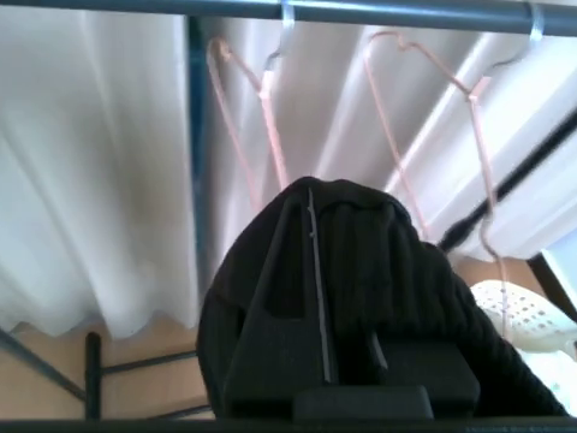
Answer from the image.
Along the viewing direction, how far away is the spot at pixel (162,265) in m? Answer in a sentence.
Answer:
Its depth is about 0.954 m.
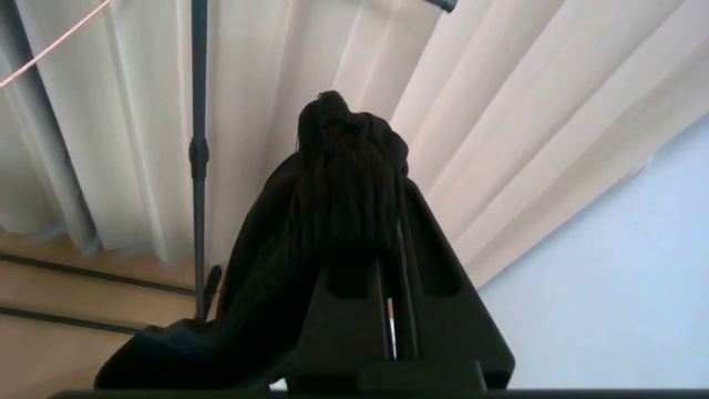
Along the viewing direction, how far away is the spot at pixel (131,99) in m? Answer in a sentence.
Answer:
Its depth is about 0.779 m.
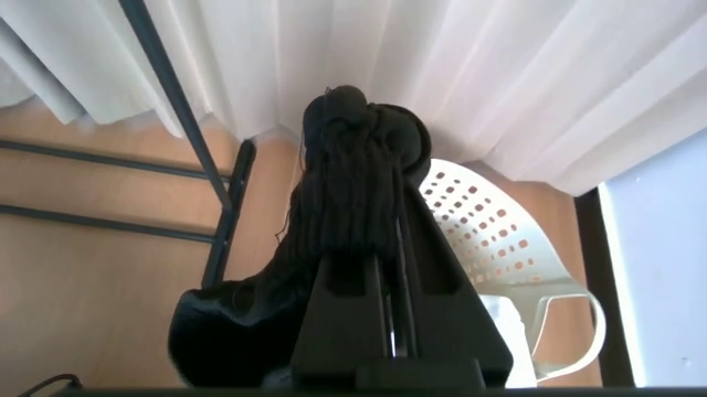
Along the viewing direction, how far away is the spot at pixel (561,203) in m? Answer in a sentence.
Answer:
Its depth is about 1.028 m.
